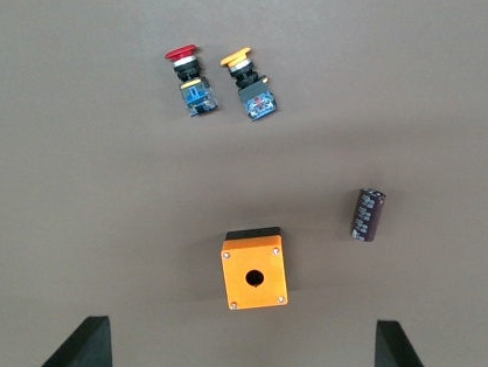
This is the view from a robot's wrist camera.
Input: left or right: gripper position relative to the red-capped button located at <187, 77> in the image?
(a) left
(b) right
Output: (b) right
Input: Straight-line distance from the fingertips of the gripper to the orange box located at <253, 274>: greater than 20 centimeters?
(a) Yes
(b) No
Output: (a) Yes
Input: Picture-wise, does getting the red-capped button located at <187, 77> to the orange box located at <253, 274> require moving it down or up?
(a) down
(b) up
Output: (a) down
